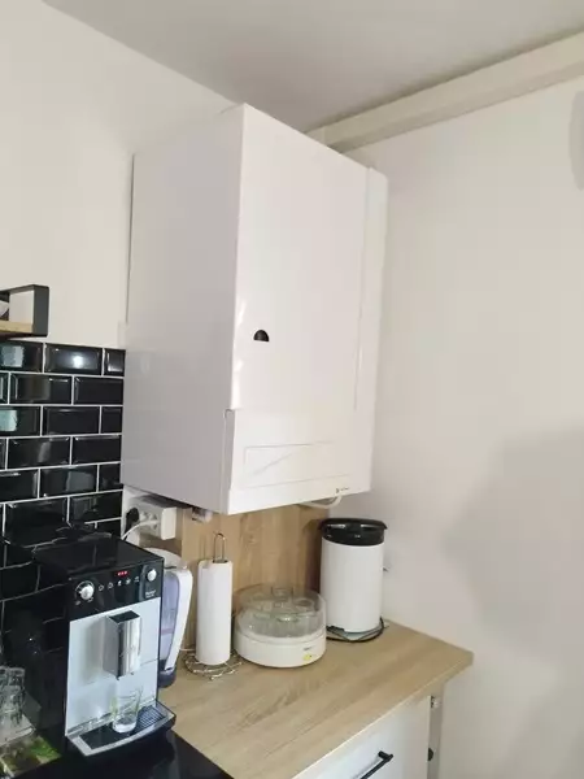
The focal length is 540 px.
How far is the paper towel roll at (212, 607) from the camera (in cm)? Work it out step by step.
Opposite edges: (215, 561), (212, 666)
Real size ≈ 25.4 cm
Size in the image = sqrt((215 - 212)^2 + (666 - 561)^2) = 105 px
Depth = focal length * real size / size in the image = 540 * 25.4 / 105 = 130.6 cm
